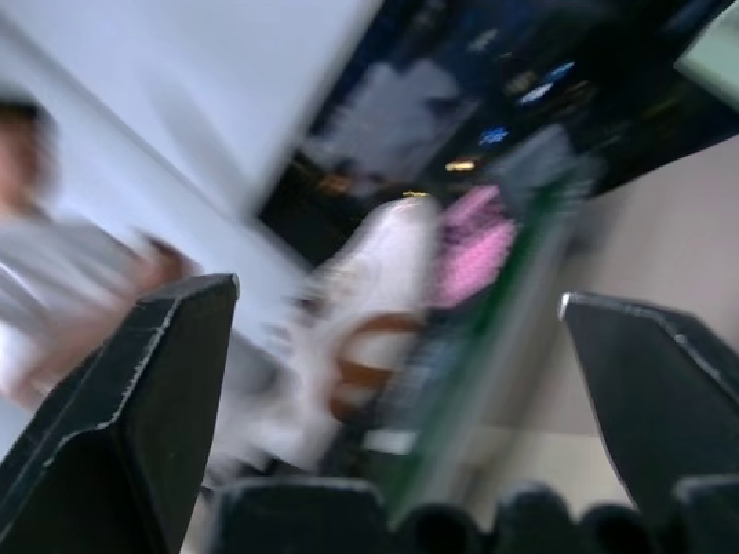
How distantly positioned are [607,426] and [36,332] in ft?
3.412

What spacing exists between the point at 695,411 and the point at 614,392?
0.020 metres

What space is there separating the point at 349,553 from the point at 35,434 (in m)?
0.038

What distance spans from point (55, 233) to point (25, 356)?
24.3cm

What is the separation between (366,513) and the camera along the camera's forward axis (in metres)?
0.051

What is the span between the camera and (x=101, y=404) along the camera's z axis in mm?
61

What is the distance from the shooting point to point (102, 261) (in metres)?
1.012

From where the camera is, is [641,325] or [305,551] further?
[641,325]

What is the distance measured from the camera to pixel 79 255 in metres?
1.003

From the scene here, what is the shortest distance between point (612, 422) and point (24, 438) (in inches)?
3.35

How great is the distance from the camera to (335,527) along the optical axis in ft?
0.162

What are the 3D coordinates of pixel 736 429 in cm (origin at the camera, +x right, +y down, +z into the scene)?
(4.3, 1.8, 6.4)

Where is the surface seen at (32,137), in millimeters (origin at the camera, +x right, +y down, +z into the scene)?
(-649, -270, 1035)

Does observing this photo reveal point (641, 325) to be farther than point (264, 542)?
Yes

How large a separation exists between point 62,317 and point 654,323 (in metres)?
1.040

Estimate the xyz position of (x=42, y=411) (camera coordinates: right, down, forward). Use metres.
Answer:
(-0.038, 0.016, 0.062)

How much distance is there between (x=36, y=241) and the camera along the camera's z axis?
3.274 ft

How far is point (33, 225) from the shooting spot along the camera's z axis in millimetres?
1022

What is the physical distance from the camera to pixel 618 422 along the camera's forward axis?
88 mm

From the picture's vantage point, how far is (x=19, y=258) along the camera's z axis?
966 millimetres
